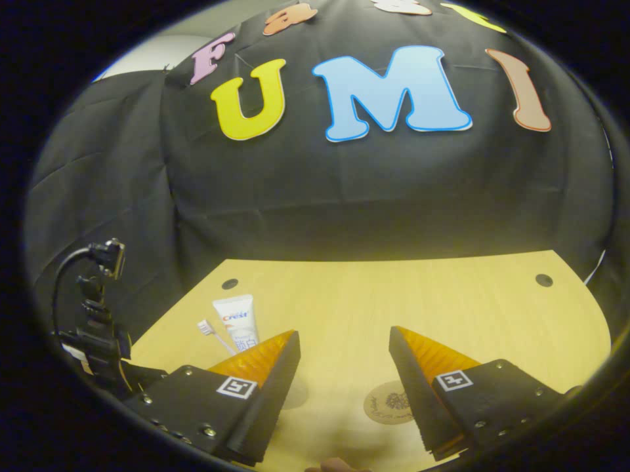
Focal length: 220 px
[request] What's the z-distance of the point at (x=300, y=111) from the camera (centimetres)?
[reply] about 50.1 cm
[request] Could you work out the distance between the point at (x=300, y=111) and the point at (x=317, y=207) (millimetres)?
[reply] about 330 mm
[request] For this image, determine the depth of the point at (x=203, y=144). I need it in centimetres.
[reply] about 66.4 cm
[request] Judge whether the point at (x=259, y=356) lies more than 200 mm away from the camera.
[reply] no
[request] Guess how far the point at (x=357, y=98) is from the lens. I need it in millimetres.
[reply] about 417 mm
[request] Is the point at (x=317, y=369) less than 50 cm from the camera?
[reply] yes
